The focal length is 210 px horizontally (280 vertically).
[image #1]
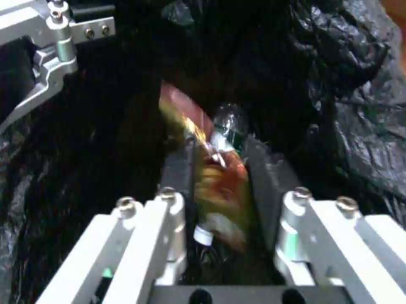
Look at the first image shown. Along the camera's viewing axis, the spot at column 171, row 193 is 8.5cm out.
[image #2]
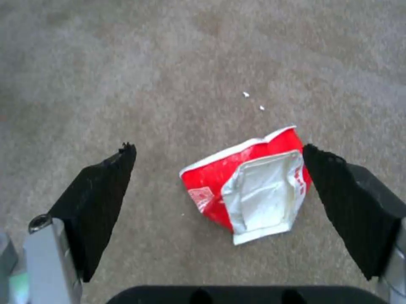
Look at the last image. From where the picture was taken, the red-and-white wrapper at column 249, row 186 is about 21.6cm away.
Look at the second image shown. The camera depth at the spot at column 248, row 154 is 26.1cm.
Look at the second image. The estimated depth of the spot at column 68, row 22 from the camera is 42.7cm.
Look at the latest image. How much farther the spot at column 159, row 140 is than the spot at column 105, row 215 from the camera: 20.8cm.
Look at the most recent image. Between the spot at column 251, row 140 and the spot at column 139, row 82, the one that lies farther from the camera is the spot at column 139, row 82.
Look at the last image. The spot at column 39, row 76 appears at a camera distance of 36.0cm.
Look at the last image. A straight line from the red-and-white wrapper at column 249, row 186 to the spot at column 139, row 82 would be 23.5cm long.
